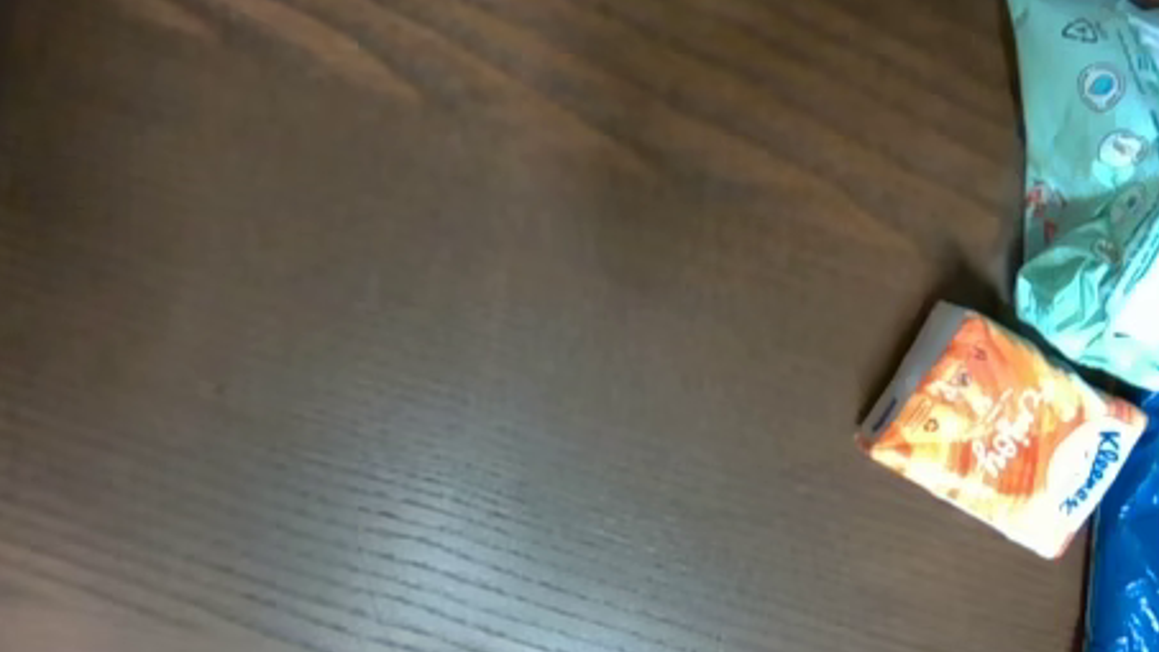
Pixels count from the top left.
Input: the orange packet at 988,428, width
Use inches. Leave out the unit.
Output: 2.0
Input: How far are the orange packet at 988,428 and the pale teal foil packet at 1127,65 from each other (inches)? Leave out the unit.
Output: 4.2
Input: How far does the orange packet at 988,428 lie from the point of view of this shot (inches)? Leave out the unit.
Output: 9.7
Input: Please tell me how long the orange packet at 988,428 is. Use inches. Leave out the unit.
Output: 2.9
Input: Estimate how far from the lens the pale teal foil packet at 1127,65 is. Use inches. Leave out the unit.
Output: 9.0
